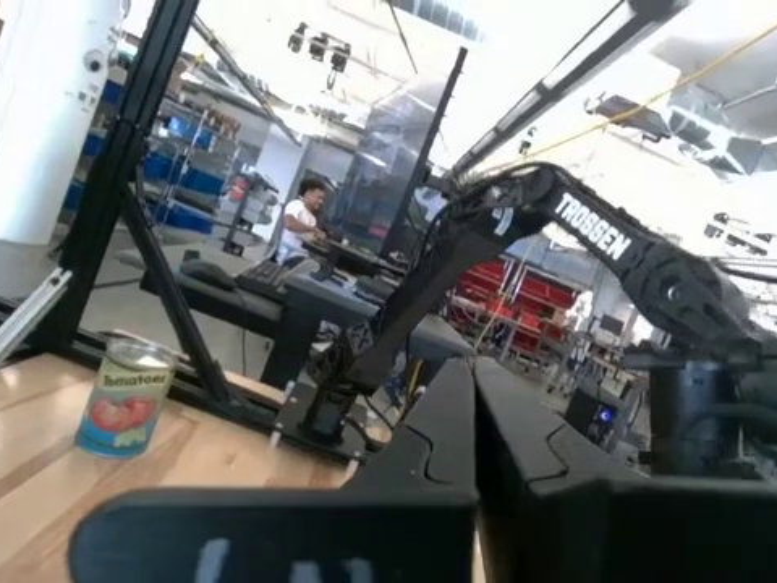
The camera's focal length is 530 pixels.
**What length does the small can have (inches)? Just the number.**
4.4

